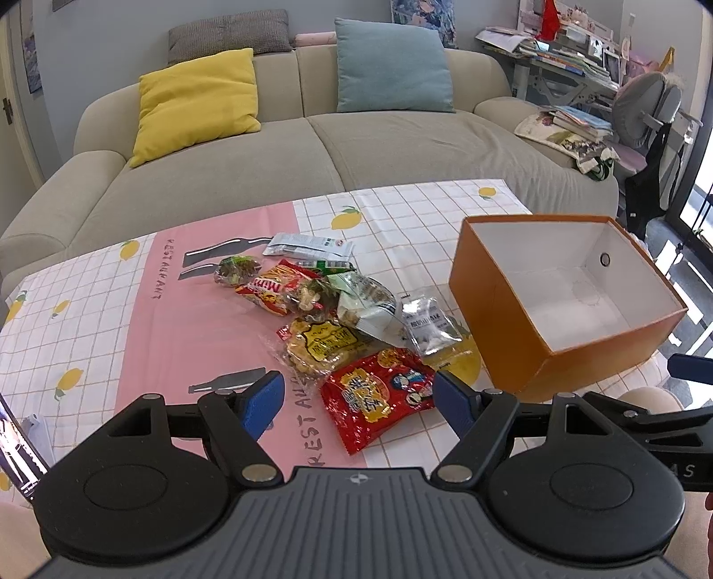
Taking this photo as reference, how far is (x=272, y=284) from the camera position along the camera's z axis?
16.39 inches

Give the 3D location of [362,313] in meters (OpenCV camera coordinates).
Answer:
(0.004, 0.015, 0.333)

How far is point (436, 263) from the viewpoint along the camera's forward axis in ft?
1.657

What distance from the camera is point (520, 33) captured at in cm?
105.8

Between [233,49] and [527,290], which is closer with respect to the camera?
[527,290]

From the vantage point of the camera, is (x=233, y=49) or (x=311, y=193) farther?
(x=233, y=49)

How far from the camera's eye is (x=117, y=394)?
33.7 centimetres

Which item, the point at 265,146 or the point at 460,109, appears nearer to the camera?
the point at 265,146

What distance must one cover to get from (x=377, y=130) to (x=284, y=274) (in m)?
0.685

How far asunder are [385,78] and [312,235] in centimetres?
86.4

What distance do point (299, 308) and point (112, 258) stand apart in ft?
1.514

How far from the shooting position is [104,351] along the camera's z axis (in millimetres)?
381

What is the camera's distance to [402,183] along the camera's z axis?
71.5 centimetres

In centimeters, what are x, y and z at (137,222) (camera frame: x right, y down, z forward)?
(-50.5, -17.3, 62.2)

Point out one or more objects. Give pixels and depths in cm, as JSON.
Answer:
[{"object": "empty orange box", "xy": [504, 320], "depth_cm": 32.6}, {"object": "white sachet", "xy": [307, 245], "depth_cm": 51.9}, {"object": "green-white bag", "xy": [366, 307], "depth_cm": 34.7}, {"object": "beige sofa", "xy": [311, 146], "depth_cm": 85.6}, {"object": "red packet", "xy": [379, 398], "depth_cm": 32.6}, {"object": "table", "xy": [89, 311], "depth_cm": 43.3}]

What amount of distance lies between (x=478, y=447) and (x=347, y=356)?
29.5 centimetres

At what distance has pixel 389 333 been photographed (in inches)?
14.18

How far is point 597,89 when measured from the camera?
0.840 m
